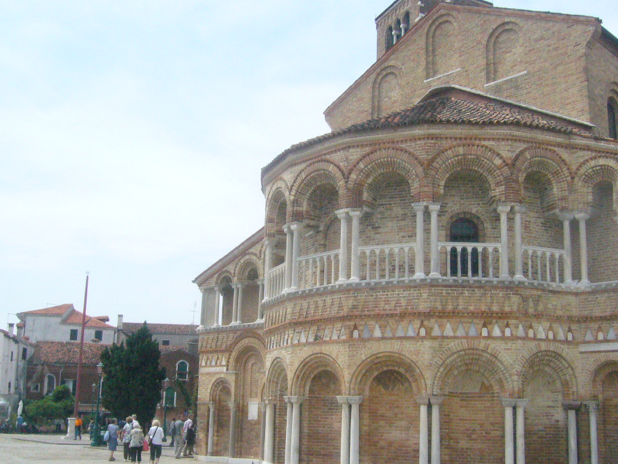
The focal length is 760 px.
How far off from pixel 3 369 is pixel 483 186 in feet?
143

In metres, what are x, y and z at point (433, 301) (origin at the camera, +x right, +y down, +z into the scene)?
(2.55, 1.43, 15.57)

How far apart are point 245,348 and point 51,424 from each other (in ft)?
83.9

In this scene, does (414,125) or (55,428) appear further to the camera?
(55,428)

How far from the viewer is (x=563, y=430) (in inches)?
621

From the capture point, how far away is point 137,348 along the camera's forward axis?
119 ft

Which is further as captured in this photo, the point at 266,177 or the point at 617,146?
the point at 266,177

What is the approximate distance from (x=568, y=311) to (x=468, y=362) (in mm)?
2531

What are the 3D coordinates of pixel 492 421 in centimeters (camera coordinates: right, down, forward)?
(373, 385, 1540)

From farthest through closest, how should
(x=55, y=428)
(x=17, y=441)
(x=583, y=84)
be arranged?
(x=55, y=428) > (x=17, y=441) > (x=583, y=84)

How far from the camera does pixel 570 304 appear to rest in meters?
16.2

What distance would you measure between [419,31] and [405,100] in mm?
2132

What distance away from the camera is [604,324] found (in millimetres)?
15914

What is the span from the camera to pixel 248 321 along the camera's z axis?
25.3 meters

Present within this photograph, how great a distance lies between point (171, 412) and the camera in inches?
1981

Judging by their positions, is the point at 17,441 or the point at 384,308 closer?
the point at 384,308

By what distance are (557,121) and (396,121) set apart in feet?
15.3

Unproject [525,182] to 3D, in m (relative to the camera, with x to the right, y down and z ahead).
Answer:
(4.94, -1.13, 17.28)

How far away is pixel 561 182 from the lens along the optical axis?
1680cm

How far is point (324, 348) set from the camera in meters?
16.5

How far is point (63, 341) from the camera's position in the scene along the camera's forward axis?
2448 inches

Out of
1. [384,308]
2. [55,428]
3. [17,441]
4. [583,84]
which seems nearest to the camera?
[384,308]

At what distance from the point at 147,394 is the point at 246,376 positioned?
44.5 ft
